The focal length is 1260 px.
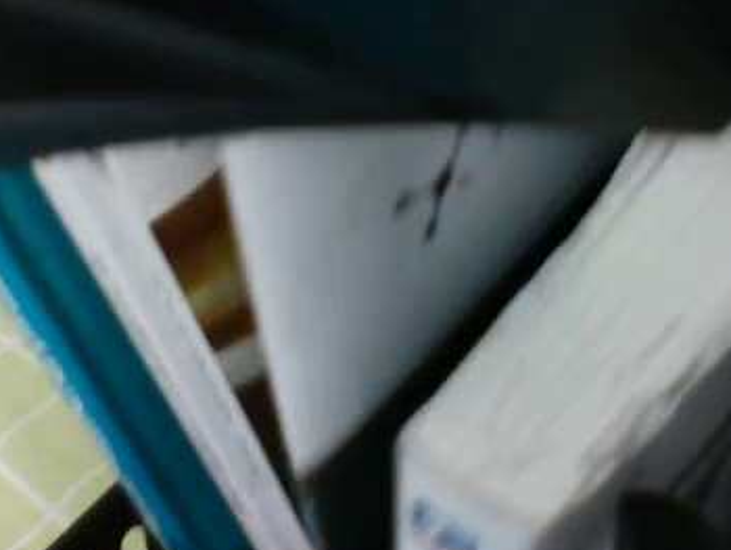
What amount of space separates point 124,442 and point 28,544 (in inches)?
7.41

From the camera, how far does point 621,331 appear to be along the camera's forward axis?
0.383 ft

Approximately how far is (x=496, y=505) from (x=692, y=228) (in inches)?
1.32

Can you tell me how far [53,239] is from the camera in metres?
0.257

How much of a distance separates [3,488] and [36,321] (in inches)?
9.55

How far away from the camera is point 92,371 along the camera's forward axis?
0.923 ft

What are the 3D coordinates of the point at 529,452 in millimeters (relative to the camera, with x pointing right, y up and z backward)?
(14, -15, -111)

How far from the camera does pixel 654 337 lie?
0.380 ft

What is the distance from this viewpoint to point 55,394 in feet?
1.706

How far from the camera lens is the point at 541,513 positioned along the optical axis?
0.354 feet

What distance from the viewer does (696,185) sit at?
0.406 ft

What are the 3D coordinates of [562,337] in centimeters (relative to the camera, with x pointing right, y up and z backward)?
(1.8, -0.6, -11.7)

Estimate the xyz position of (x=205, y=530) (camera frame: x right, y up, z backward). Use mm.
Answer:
(-41, -65, -327)

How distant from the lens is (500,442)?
0.368 feet

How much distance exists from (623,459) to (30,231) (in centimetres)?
17.1

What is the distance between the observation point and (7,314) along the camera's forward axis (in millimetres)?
565
